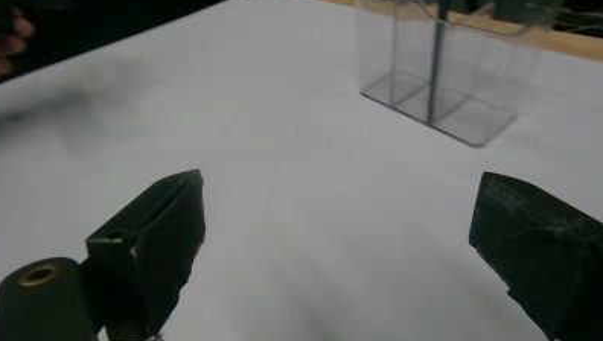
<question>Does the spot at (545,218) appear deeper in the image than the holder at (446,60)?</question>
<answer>No</answer>
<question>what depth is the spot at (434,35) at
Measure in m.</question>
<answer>0.224 m</answer>
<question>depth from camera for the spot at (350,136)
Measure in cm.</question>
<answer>27.8 cm</answer>
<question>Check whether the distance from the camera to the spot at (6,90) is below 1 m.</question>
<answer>Yes</answer>
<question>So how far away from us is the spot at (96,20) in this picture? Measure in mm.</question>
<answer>846 mm</answer>
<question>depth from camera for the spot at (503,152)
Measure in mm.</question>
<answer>240 mm</answer>
